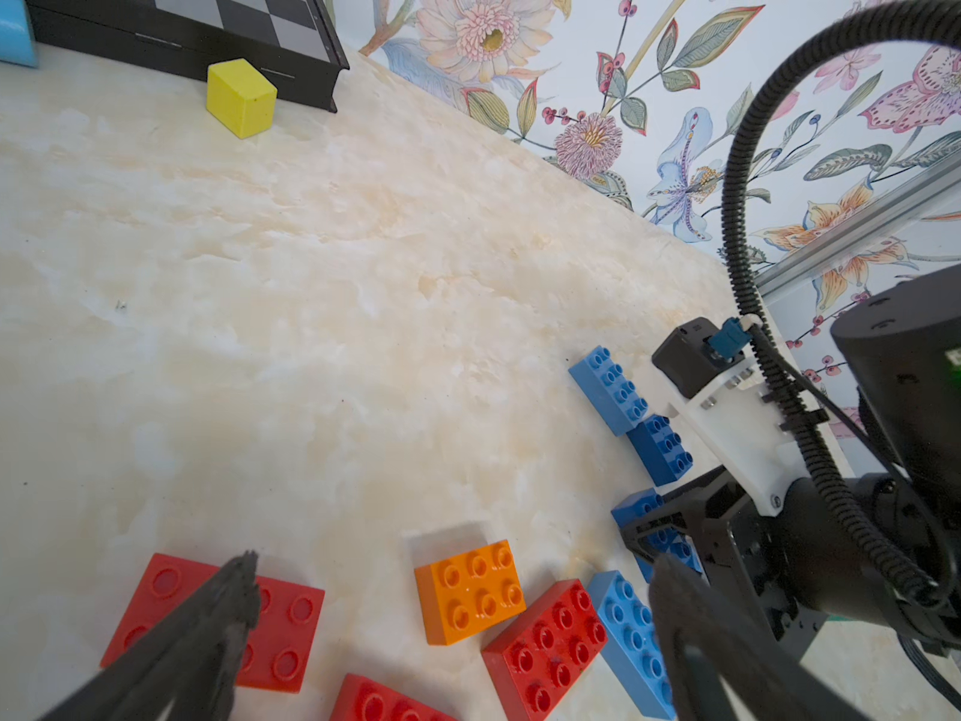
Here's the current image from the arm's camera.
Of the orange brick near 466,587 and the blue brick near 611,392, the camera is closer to the orange brick.
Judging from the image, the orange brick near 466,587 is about 0.049 meters long.
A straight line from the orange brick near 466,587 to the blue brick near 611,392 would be 0.189 meters long.
